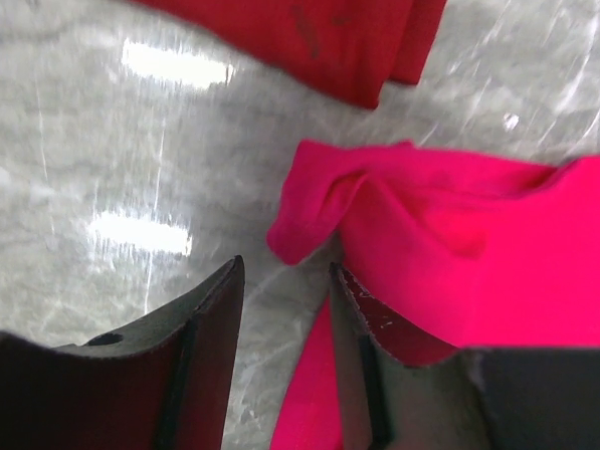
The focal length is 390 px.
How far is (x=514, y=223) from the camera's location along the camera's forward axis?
0.554 ft

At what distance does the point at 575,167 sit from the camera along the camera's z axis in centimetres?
16.9

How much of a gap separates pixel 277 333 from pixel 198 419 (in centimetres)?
9.4

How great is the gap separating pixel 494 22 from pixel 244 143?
0.111 metres

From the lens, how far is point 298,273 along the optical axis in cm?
17.4

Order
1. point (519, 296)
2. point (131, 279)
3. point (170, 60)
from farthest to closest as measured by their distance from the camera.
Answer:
point (519, 296) > point (131, 279) > point (170, 60)

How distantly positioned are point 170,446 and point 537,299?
18.0cm

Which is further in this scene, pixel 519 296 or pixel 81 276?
pixel 519 296

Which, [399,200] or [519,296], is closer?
[399,200]

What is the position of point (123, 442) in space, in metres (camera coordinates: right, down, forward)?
(-0.027, 0.033, 0.059)

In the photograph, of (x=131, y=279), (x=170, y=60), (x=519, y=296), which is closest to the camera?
(x=170, y=60)

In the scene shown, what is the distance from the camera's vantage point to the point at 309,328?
18.3 cm

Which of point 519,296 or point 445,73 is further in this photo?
point 519,296

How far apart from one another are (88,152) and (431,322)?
15.1cm

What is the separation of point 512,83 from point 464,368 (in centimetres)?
16.5

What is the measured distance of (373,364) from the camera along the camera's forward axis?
0.202ft

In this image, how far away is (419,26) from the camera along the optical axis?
0.137m

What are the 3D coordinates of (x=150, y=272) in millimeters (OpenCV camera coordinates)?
(-63, 20, 165)

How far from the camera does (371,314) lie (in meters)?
0.093

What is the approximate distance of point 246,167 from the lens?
15.8cm

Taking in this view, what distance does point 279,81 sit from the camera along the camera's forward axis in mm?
150

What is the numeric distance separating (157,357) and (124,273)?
11.1cm

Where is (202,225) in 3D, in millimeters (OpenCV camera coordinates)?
(-40, 0, 162)
